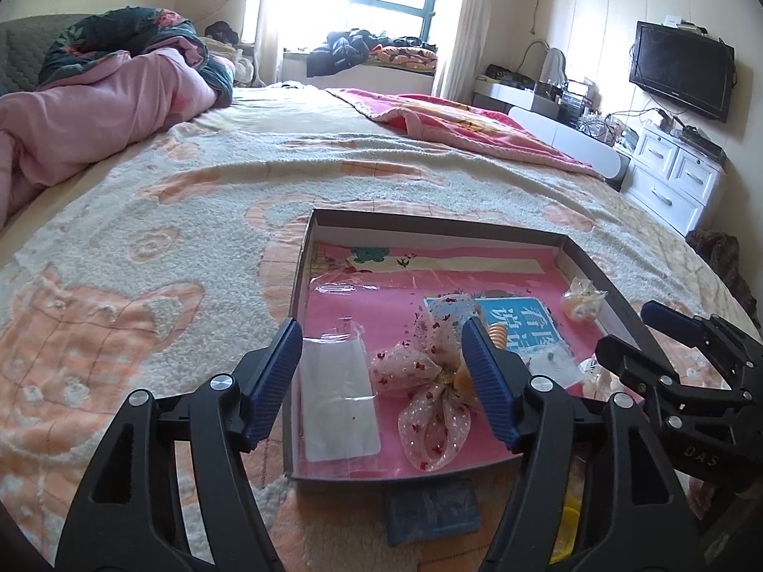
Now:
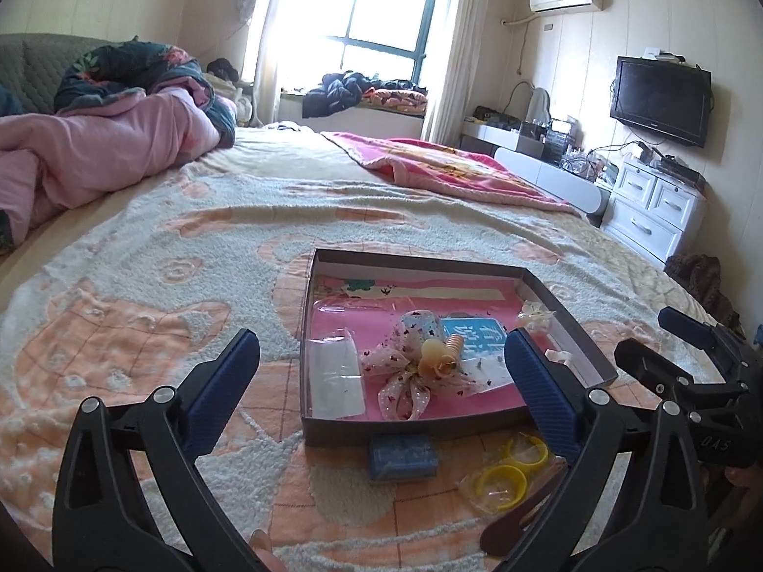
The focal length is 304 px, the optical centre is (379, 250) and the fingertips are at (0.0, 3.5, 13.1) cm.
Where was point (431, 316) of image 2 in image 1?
[470, 303]
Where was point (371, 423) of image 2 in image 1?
[387, 481]
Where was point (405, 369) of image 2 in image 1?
[436, 381]
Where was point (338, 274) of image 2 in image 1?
[343, 241]
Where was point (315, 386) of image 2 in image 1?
[310, 410]
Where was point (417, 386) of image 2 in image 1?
[453, 404]
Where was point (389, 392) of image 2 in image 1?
[413, 417]
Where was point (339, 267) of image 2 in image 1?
[344, 232]
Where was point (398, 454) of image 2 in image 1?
[427, 512]
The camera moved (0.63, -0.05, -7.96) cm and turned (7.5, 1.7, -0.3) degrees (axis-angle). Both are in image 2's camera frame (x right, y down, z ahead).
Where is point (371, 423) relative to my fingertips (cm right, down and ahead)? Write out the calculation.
Same point in image 1: (387, 481)
Lens distortion: too large to triangulate
Depth by eye ≈ 16.3 cm
Right of the camera ≈ -0.5 cm
Down from the camera ≈ 10.6 cm
Offset = (right, down, depth) - fingertips = (-0.5, 10.6, 16.3) - (0.0, 3.5, 13.1) = (-0.5, 7.1, 3.2) cm
Between the fingers? no
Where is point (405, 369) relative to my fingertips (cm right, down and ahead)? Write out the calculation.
Same point in image 1: (436, 381)
Lens distortion: small
Corrected for the turn = (436, 381) rotated by (-7.5, -1.7, 0.3) degrees = (429, 431)
Parallax in y = 431 - 369 = 62 px
Pixels from centre = 431 - 250 = 181 px
Depth = (focal length · move down - pixels from centre · move ahead) / parallax = (304 · (-0.05) - 181 · (-7.96)) / 62 = (-15.2 - (-1440.76)) / 62 = 1425.56 / 62 = 23.0 cm
Right of the camera ≈ 2.1 cm
Down from the camera ≈ 9.6 cm
Offset = (right, down, depth) - fingertips = (2.1, 9.6, 23.0) - (0.0, 3.5, 13.1) = (2.1, 6.1, 9.9) cm
Between the fingers? no
